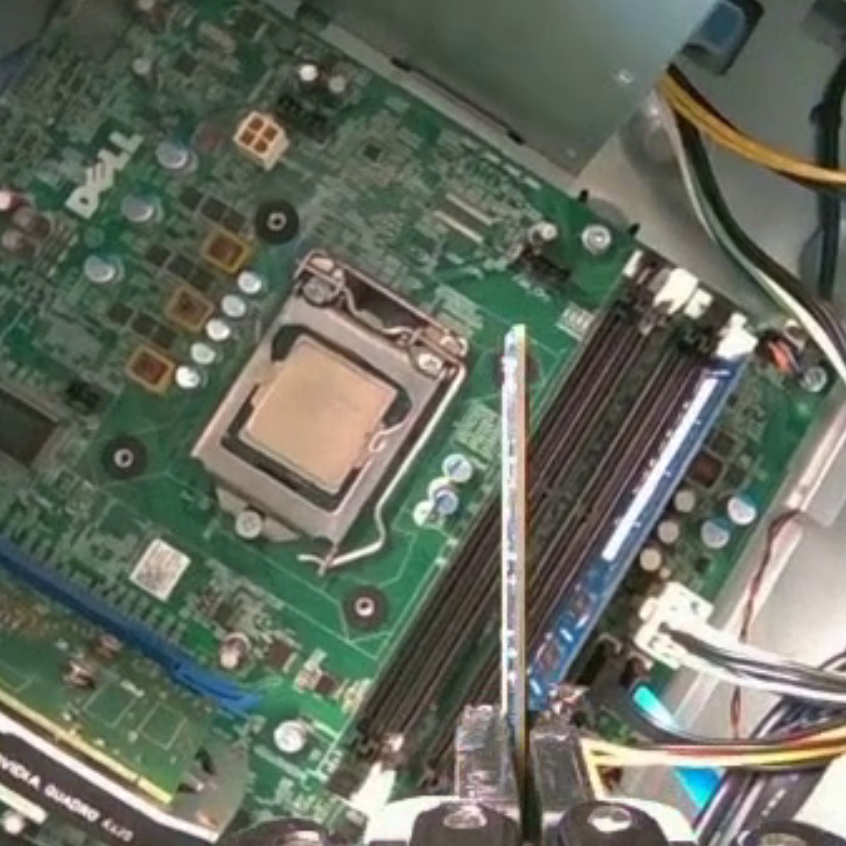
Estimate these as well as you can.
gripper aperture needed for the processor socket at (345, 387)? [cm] About 4.9 cm across.
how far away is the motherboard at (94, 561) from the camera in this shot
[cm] It's 26.4 cm away.
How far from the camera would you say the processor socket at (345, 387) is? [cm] Somewhere near 26.6 cm.
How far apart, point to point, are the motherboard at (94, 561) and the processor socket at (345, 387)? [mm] 81 mm
